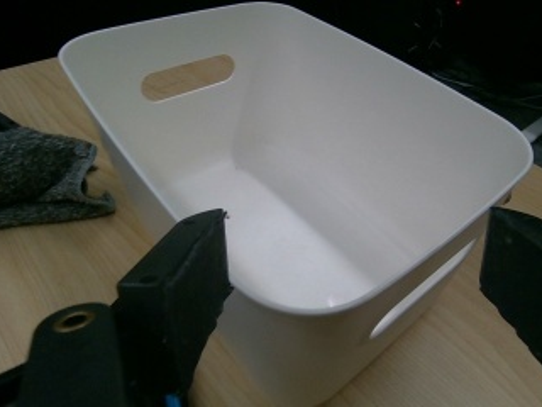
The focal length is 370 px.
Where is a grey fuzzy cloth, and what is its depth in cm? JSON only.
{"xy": [27, 165], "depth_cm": 28.9}
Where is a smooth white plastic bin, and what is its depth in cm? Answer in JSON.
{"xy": [356, 165], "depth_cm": 34.3}
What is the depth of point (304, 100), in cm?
35.6
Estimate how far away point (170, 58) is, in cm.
28.6
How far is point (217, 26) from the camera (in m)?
0.30
